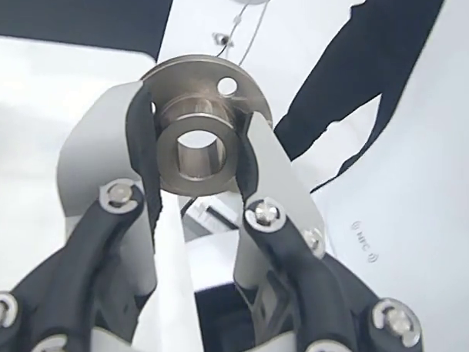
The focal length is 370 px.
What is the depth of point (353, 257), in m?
0.338
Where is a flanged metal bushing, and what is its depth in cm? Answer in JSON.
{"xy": [206, 79], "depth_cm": 13.5}
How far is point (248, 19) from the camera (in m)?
2.546
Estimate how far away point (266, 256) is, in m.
0.084
